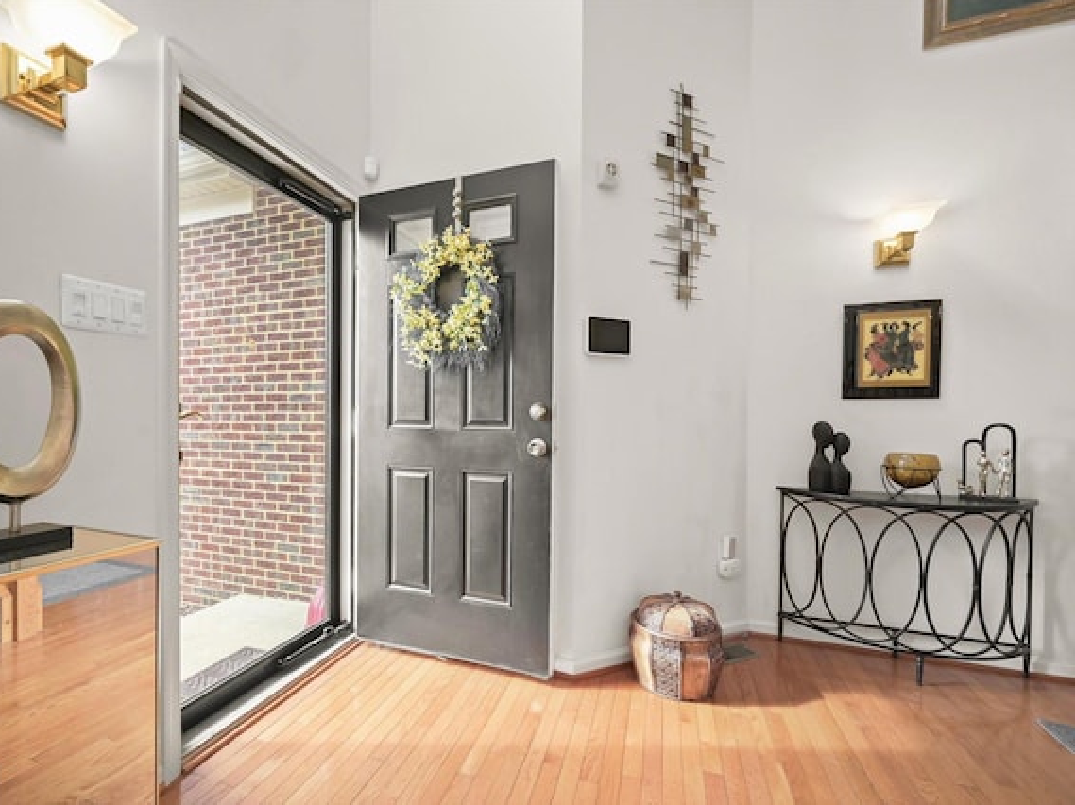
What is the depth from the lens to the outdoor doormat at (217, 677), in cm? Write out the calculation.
Opposite edges: (181, 696), (261, 648)
True span across the view: about 37.1 cm
Span in pixels = sqrt((261 - 181)^2 + (696 - 648)^2) = 93 px
Focal length: about 560 px
Depth = focal length * true span / span in pixels = 560 * 37.1 / 93 = 223.4 cm
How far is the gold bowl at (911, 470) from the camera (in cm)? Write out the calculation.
Opposite edges: (882, 466), (941, 468)
True span across the view: about 25.7 cm
Span in pixels = sqrt((941 - 882)^2 + (468 - 466)^2) = 59 px
Depth = focal length * true span / span in pixels = 560 * 25.7 / 59 = 243.9 cm
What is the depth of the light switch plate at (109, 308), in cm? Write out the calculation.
Opposite edges: (60, 301), (147, 312)
True span across the view: about 22.2 cm
Span in pixels = sqrt((147 - 60)^2 + (312 - 301)^2) = 88 px
Depth = focal length * true span / span in pixels = 560 * 22.2 / 88 = 141.3 cm
